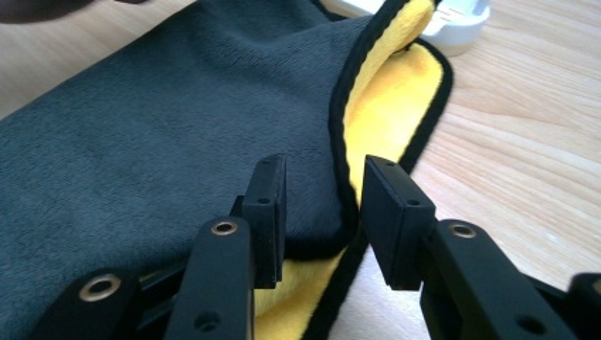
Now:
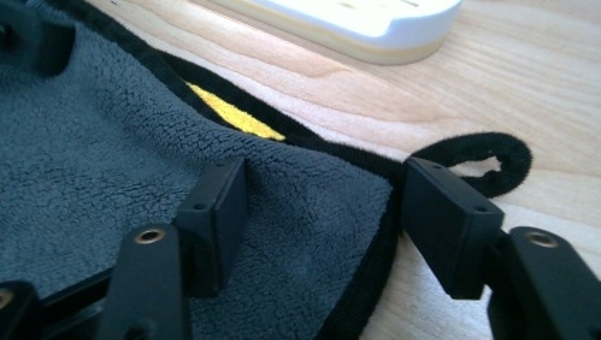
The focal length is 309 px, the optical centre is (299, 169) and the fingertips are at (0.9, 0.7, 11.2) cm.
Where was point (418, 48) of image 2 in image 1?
[456, 47]
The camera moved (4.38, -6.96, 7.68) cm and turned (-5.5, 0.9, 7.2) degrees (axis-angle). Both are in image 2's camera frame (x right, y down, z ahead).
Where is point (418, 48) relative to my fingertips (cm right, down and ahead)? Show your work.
In image 1: (456, 47)
Lens distortion: small
With the camera's turn undone = (456, 47) rotated by (5.5, -0.9, -7.2) degrees = (438, -7)
Disparity in y = -7 - 48 = -55 px
Pixels from centre = -7 - 169 = -176 px
Depth = (focal length * move down - pixels from centre * move ahead) / disparity = (309 * (-6.96) - (-176) * 7.68) / (-55) = (-2150.64 - (-1351.68)) / (-55) = -798.96 / (-55) = 14.5 cm
Right of the camera = (x - centre x) * depth / focal length = (418 - 299) * 14.5 / 309 = 5.6 cm
Down from the camera = (y - centre y) * depth / focal length = (48 - 169) * 14.5 / 309 = -5.7 cm
Offset = (right, down, depth) - fingertips = (5.6, -5.7, 14.5) - (0.9, 0.7, 11.2) = (4.7, -6.4, 3.3) cm
Would closing now pinch that exact spot? no
